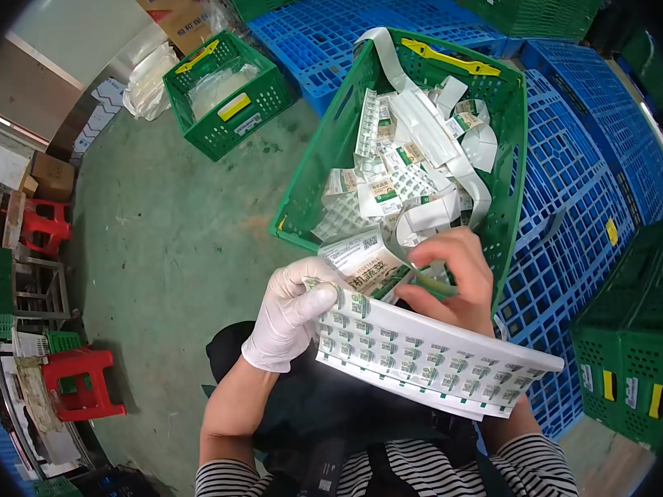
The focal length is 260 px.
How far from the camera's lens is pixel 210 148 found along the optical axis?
2.630 ft

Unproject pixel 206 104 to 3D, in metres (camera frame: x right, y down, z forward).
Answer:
(-0.558, -0.650, 0.906)

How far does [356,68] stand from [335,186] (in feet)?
0.900

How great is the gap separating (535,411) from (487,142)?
0.753m

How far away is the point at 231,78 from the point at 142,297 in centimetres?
104.5

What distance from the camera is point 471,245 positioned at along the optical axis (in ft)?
0.632

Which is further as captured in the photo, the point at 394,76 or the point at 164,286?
the point at 164,286

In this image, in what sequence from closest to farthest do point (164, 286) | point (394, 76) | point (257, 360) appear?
1. point (257, 360)
2. point (394, 76)
3. point (164, 286)

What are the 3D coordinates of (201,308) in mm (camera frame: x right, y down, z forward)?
(-455, 209, 791)

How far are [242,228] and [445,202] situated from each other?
0.621 metres

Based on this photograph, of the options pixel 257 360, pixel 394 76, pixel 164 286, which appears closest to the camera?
pixel 257 360

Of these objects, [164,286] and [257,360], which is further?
[164,286]

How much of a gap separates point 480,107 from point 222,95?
3.294 ft

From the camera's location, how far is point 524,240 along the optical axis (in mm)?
517

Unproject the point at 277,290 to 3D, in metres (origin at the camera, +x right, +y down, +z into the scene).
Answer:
(-0.046, 0.036, 0.215)

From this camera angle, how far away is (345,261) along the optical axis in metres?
0.201

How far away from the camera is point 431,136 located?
0.537 m

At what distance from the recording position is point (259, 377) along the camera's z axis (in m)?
0.239

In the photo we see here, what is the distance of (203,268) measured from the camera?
0.810m

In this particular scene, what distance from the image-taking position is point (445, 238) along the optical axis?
0.192 m

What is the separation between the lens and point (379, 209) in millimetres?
580

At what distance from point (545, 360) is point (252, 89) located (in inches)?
36.15
